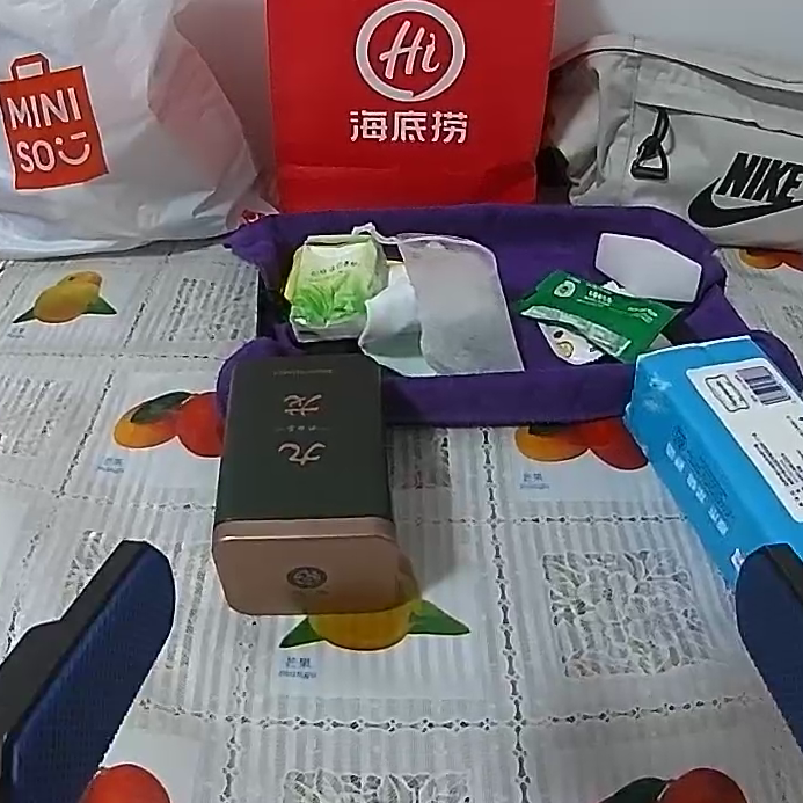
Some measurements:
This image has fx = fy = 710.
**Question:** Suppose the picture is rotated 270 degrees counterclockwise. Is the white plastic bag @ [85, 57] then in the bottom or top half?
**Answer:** Top.

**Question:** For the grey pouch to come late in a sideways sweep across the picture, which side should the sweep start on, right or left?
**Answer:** Left.

